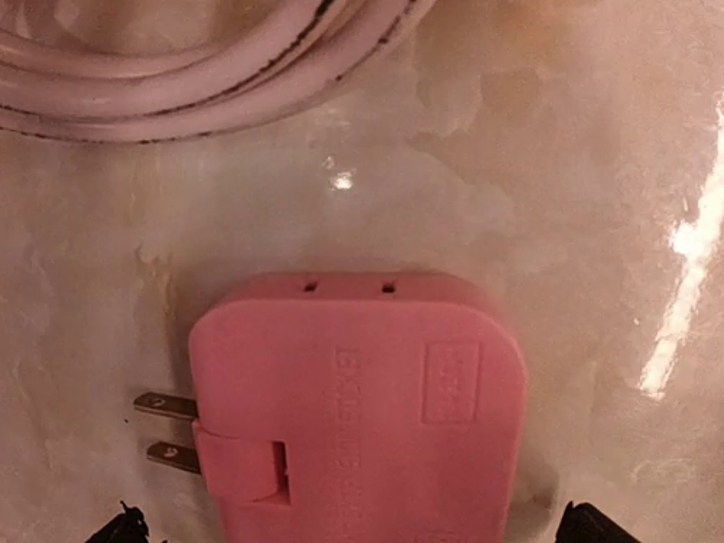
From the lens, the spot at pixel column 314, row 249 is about 3.5in away.
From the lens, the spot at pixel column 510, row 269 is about 3.4in away.
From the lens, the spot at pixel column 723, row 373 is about 3.5in away.
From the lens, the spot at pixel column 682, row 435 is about 3.7in away.
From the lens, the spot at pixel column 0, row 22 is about 3.2in away.
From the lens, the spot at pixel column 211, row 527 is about 4.3in away.
